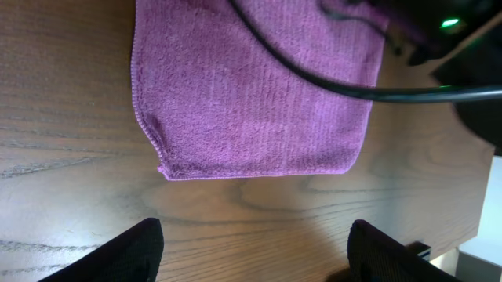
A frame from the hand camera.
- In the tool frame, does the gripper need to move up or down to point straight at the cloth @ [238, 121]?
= down
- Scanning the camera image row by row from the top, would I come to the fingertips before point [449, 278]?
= yes
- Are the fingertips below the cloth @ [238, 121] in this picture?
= yes
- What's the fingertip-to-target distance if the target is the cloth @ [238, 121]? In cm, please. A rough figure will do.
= 17
